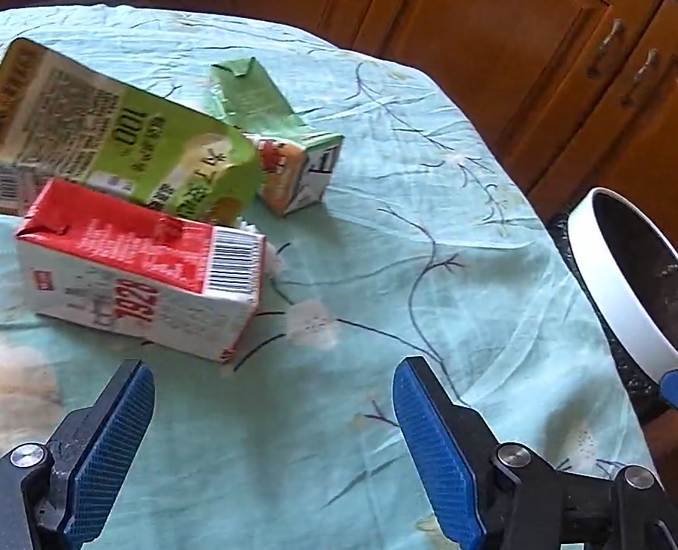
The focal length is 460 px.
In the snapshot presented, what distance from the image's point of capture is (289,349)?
19.4 cm

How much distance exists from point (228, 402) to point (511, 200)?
0.878ft

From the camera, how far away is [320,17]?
88.2 cm

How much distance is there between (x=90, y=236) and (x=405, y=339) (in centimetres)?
15.0

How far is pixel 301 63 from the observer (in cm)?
35.9

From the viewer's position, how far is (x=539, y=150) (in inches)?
28.92

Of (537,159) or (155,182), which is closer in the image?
(155,182)

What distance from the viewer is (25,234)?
12.2cm

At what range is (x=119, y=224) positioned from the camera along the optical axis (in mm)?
146

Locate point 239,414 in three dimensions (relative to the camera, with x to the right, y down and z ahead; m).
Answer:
(-0.037, 0.053, 0.168)

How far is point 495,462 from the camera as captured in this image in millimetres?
80

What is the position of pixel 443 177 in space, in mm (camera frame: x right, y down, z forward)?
(78, -70, 329)

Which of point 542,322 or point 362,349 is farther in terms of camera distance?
point 542,322

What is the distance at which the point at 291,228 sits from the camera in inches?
9.37

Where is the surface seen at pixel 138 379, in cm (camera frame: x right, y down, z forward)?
(-4.7, 2.6, 10.2)

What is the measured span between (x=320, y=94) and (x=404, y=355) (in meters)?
0.216

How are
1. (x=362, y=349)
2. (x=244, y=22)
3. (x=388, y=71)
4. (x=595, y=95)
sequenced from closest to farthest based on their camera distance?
(x=362, y=349) → (x=388, y=71) → (x=244, y=22) → (x=595, y=95)

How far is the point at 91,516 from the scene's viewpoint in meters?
0.067

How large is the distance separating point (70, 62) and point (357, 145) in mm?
206

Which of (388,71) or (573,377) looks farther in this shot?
(388,71)

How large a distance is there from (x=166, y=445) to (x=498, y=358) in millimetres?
173

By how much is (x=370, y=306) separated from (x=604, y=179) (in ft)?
2.144

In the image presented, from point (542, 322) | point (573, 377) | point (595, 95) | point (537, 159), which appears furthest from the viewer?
point (537, 159)
